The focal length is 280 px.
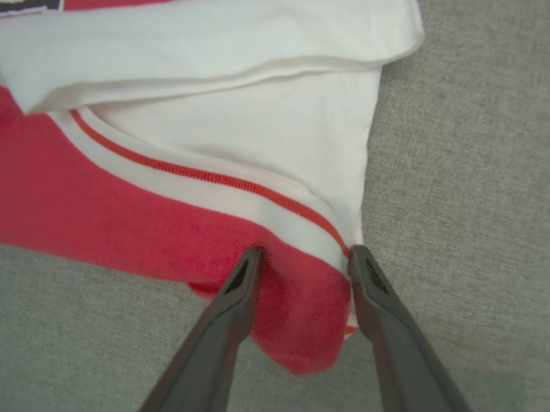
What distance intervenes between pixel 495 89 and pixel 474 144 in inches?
0.93

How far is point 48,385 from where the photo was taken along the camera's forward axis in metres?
0.117

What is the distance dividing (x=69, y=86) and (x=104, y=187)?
0.037 metres

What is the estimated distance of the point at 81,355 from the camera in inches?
4.54

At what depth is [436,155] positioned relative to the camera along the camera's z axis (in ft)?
0.336

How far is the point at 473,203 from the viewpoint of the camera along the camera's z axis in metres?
0.098

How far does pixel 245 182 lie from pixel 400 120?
6.3cm

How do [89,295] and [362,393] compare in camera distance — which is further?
[89,295]

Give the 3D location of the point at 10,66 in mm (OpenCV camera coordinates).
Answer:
(-87, -46, 99)

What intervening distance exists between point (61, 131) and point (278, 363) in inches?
5.00

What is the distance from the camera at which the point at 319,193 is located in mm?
102

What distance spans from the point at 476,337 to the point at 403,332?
0.053 m

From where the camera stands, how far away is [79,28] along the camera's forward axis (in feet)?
0.351

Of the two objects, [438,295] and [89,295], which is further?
[89,295]

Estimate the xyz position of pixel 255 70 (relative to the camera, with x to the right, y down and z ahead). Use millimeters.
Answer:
(-7, -47, 103)

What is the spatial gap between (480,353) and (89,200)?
0.532 feet

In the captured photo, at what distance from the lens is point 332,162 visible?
4.02 inches

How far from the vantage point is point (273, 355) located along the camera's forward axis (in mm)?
102

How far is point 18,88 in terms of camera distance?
99mm

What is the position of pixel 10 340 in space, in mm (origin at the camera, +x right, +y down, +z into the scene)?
(-114, 58, 122)
